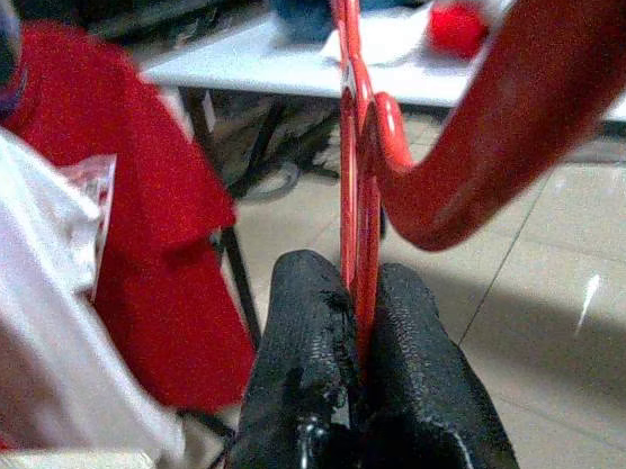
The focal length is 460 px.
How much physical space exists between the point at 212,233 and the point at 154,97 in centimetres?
17.5

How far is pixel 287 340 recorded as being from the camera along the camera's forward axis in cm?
6.3

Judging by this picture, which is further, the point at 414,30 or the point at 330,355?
the point at 414,30

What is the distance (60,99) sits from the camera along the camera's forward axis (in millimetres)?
468

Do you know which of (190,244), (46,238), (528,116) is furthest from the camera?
(190,244)

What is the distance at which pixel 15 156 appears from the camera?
0.405 meters

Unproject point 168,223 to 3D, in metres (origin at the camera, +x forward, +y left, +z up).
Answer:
(0.539, 0.173, 0.013)

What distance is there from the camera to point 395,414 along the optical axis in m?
0.058

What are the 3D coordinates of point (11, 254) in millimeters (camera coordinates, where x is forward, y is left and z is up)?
(433, 290, -20)

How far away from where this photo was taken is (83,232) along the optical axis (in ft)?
1.511

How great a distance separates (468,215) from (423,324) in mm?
23

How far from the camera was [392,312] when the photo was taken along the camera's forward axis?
0.234 feet

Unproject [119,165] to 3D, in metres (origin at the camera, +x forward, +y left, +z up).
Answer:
(0.501, 0.215, 0.076)

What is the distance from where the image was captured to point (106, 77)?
469 millimetres

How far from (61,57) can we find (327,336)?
511 millimetres

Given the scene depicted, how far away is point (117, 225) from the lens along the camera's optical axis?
1.756 ft

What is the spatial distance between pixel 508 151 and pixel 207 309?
0.633 metres

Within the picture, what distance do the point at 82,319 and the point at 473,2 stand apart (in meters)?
0.530

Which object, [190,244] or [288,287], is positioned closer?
[288,287]

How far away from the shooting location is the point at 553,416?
859 millimetres

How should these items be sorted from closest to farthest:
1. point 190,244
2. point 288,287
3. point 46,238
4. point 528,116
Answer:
point 528,116, point 288,287, point 46,238, point 190,244

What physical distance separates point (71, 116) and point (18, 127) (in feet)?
0.167

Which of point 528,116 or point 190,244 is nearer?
point 528,116
